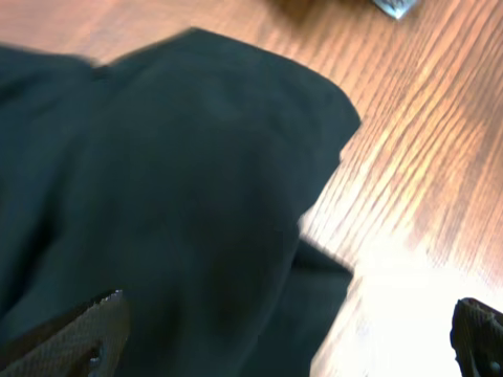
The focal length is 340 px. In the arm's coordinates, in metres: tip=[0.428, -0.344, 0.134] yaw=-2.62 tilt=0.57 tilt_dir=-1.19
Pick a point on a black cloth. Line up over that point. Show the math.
Black cloth: pixel (92, 131)
Where the gripper would land: (271, 258)
Offset right in the picture ~ -0.117 m
Offset up in the picture ~ 0.081 m
Picture right, in the arm's axes = (cos(yaw), sin(yaw)) = (cos(-2.62), sin(-2.62)) = (-0.867, -0.498)
Picture up, in the arm's axes = (-sin(yaw), cos(yaw)) = (0.498, -0.867)
Move = offset right * picture right + offset up * picture up = -0.117 * (-0.867, -0.498) + 0.081 * (0.498, -0.867) = (0.142, -0.012) m
New position = tip + move = (0.428, -0.344) + (0.142, -0.012) = (0.570, -0.356) m
Length of the move = sqrt(0.142**2 + (-0.012)**2) = 0.143 m
Lined up before moving (within 0.02 m)? 0.143 >= 0.02, so no
